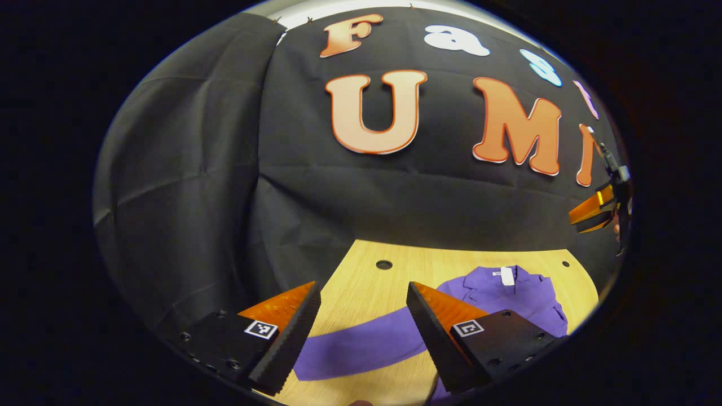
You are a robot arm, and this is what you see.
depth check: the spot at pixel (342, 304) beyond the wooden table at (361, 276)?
no

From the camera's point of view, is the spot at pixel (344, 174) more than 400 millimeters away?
yes

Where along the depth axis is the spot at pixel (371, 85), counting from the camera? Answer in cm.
Roughly 47.3 centimeters.

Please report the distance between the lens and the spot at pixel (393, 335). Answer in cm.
The camera is 30.1 centimeters from the spot at pixel (393, 335).

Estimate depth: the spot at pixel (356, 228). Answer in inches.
It's roughly 30.4 inches from the lens.

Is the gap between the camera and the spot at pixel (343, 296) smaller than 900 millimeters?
yes

